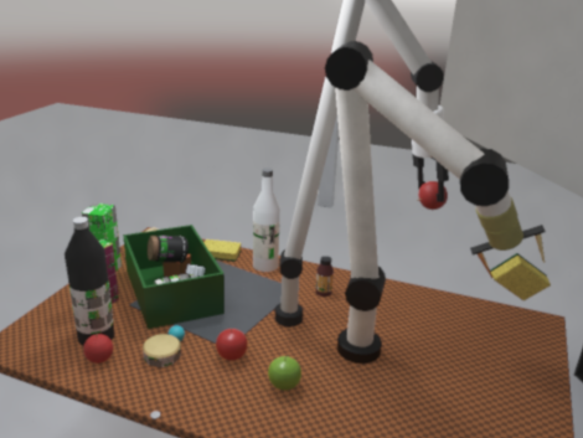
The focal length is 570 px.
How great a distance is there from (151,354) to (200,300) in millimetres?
207

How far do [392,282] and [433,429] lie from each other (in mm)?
561

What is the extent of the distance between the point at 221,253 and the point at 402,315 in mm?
560

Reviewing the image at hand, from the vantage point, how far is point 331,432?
1117 millimetres

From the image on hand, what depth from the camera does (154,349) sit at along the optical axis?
1.266m

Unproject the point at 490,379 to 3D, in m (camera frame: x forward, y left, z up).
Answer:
(1.286, -0.437, -0.353)

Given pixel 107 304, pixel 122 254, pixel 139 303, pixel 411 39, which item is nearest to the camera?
pixel 411 39

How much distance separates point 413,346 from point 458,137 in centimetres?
57.3

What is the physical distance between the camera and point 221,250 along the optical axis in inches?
67.66

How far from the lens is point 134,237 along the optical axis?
1591 millimetres

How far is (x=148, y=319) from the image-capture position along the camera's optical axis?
137.3cm

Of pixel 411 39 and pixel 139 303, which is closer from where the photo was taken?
pixel 411 39

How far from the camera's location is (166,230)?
1624 mm

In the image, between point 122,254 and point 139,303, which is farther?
point 122,254

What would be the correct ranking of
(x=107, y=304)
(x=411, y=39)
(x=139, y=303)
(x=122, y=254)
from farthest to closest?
1. (x=122, y=254)
2. (x=139, y=303)
3. (x=107, y=304)
4. (x=411, y=39)

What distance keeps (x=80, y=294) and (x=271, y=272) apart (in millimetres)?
586

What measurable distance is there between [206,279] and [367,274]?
15.98 inches

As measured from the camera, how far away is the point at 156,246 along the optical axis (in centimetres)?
150.1

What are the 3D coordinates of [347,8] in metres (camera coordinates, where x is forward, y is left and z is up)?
(1.129, -0.108, 0.406)

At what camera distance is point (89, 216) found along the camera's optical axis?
5.026 ft

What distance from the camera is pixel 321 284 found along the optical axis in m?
1.546

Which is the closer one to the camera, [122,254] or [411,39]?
[411,39]

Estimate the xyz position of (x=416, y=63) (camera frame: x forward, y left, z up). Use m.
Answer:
(1.161, -0.245, 0.305)
